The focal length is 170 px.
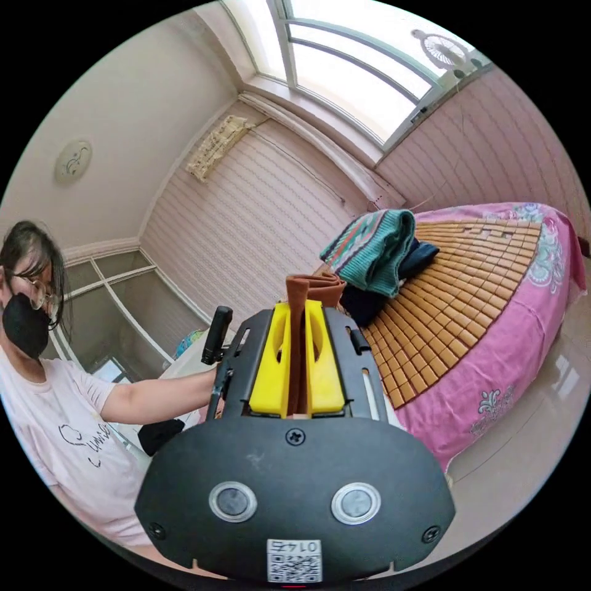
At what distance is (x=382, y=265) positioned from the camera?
0.451m
